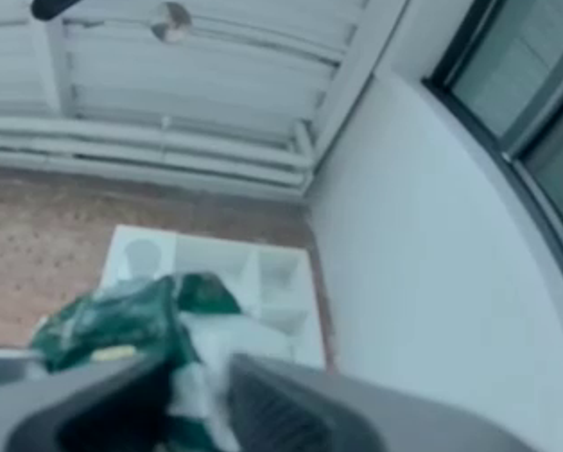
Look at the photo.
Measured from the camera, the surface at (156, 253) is 1.1 m away.
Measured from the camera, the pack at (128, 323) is 0.1 m away.
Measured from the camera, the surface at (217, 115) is 1.8 m away.
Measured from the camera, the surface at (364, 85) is 1.6 m away.
